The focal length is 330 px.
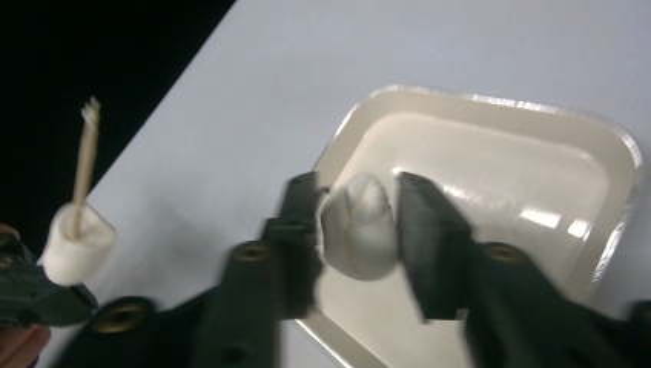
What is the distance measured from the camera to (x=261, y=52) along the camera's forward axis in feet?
1.207

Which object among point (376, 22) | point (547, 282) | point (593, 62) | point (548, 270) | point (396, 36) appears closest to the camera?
point (547, 282)

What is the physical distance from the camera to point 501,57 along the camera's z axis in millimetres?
205

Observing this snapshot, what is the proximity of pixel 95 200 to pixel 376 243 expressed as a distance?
0.439 m

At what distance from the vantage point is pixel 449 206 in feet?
0.276

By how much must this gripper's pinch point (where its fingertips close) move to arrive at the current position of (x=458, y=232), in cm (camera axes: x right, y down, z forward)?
(2.1, 0.4, -3.9)

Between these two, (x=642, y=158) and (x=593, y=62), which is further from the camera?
(x=593, y=62)

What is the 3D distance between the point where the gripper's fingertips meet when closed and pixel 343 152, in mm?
114

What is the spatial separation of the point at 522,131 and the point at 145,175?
0.368 meters

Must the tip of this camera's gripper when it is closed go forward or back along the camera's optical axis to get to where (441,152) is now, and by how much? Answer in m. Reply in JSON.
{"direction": "forward", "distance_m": 0.082}

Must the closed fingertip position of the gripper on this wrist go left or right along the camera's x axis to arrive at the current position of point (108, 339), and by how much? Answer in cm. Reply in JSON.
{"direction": "left", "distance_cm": 4.4}

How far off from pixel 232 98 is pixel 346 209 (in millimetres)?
290

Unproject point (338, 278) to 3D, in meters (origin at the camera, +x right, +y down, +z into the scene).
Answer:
(0.008, 0.054, 0.191)

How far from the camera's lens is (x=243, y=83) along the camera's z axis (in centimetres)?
35.5

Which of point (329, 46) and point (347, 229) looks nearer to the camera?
point (347, 229)

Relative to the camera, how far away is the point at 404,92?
209 millimetres

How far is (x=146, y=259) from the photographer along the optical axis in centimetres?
30.0

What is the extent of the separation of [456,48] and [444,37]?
0.017m

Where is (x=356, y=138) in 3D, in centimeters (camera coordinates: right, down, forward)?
(2.2, -3.0, 22.7)

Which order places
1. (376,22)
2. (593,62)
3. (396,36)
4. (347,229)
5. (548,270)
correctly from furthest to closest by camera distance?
(376,22)
(396,36)
(593,62)
(548,270)
(347,229)

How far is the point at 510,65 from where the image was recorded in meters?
0.199

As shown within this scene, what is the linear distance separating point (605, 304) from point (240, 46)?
40.6 cm

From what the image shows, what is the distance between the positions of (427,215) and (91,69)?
2.347 ft

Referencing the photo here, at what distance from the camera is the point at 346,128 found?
0.222 m

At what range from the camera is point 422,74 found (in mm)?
231

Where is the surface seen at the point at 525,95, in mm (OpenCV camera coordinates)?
(112, -49, 185)

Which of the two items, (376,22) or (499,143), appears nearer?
(499,143)
